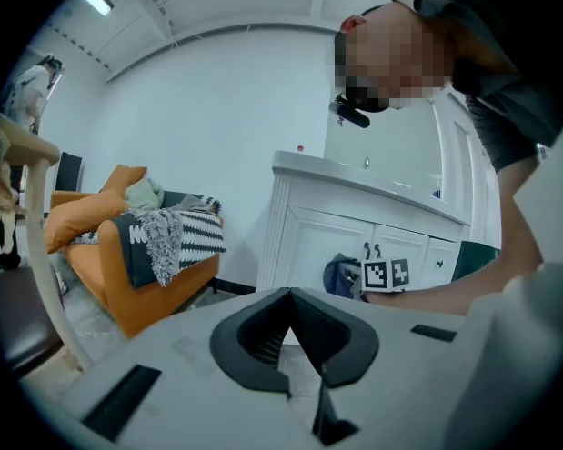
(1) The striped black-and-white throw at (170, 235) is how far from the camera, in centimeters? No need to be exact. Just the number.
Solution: 37
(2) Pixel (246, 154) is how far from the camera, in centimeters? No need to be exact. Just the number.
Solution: 82
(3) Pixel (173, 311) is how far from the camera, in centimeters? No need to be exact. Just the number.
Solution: 45
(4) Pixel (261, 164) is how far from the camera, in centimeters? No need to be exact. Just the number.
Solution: 83
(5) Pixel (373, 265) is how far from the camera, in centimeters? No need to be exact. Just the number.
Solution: 23
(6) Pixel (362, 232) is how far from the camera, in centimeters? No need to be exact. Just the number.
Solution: 39
